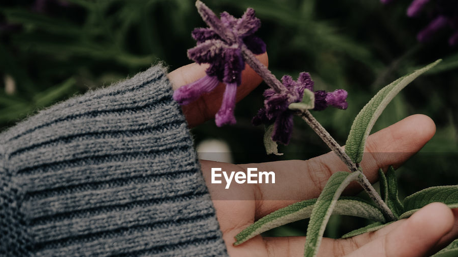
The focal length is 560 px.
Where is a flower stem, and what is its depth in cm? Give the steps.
Location: (318, 131)
Edges: (242, 47), (395, 220)
Span in pixels = √((395 − 242)² + (220 − 47)²) = 231 px
Physical span ≈ 8.6 cm
Depth = focal length × physical span / span in pixels = 560 × 8.6 / 231 = 20.8 cm
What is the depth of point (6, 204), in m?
0.216
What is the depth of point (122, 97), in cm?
24.3
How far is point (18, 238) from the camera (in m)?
0.216
